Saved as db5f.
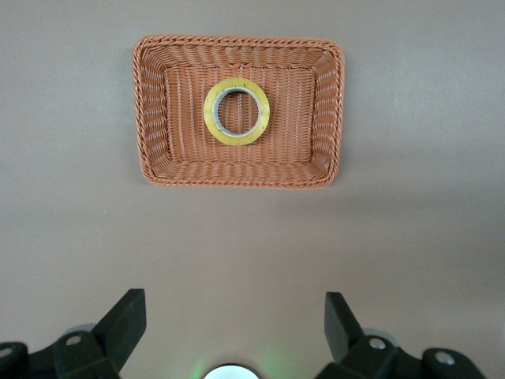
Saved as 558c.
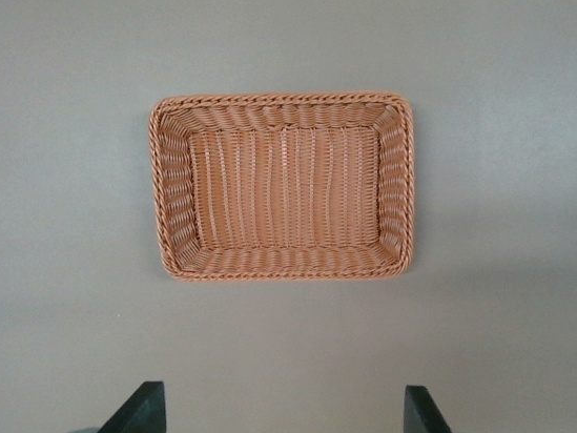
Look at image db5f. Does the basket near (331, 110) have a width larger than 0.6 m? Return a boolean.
false
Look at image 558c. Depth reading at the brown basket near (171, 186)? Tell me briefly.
0.564 m.
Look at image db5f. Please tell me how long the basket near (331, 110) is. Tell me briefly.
About 0.348 m, I think.
